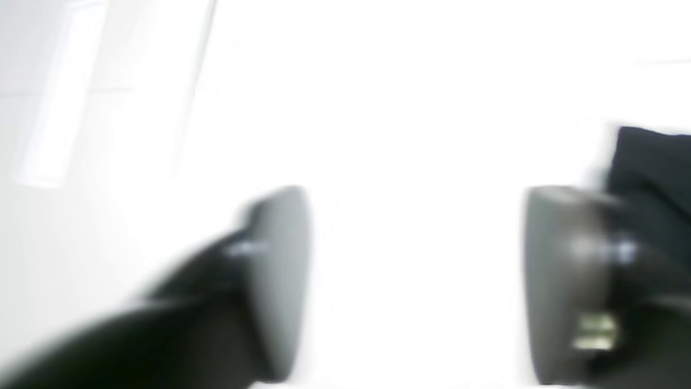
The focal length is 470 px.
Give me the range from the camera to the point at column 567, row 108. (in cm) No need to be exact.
The depth is 25 cm.
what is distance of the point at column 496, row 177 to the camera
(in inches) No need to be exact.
Approximately 10 in.
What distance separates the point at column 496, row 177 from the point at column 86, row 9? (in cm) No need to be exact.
I'd say 48 cm.
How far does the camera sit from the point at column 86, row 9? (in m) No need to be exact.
Looks like 0.54 m.
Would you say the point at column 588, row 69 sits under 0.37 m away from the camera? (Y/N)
Y
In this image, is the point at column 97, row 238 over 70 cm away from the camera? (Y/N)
N
